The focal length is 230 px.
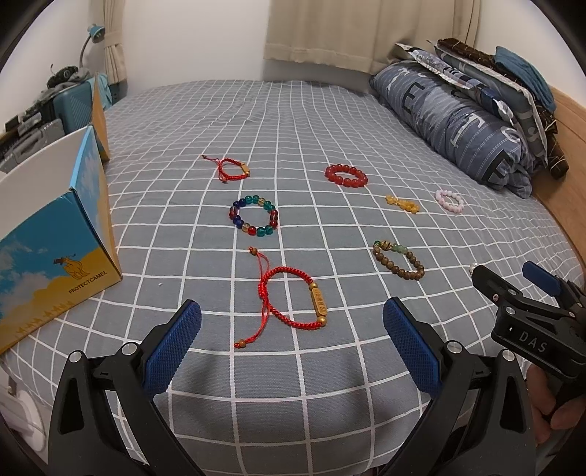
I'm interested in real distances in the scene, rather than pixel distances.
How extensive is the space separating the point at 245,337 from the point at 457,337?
207 mm

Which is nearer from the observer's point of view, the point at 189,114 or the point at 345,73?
the point at 189,114

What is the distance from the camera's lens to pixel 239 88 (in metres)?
0.87

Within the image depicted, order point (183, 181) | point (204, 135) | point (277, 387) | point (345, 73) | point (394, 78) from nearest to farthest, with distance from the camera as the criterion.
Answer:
point (277, 387)
point (183, 181)
point (204, 135)
point (394, 78)
point (345, 73)

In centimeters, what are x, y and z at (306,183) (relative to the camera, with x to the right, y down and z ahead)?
(2.2, -8.7, 33.9)

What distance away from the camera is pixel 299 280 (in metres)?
0.21

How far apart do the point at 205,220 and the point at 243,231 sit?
52 millimetres

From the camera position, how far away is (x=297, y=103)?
798 millimetres

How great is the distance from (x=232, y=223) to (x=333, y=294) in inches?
5.56

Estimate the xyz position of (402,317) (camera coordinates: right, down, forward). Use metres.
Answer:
(0.049, 0.034, 0.088)

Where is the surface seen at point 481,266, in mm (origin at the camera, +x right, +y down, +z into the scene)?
(146, 20, 126)

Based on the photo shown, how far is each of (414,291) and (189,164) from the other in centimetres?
40.0

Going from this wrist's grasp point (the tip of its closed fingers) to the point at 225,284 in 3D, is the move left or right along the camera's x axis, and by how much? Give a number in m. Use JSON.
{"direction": "left", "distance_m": 0.061}

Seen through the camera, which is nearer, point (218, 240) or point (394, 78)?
point (218, 240)

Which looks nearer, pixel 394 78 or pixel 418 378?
pixel 418 378

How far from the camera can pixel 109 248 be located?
176 mm

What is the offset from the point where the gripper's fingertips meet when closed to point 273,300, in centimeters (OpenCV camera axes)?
(-1.5, 1.8, 6.2)

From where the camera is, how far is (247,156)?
40.3 centimetres

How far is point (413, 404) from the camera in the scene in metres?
0.12

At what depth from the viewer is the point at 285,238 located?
25.0 centimetres

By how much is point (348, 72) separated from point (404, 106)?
1.416 ft

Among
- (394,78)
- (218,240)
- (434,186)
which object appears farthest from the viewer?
(394,78)

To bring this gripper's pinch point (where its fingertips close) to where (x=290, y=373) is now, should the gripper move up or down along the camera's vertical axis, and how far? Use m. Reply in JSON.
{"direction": "down", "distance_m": 0.063}

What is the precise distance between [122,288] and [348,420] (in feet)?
0.78

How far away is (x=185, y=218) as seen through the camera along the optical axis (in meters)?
0.26

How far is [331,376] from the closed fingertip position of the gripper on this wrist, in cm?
7.3

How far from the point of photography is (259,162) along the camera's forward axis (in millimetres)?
387
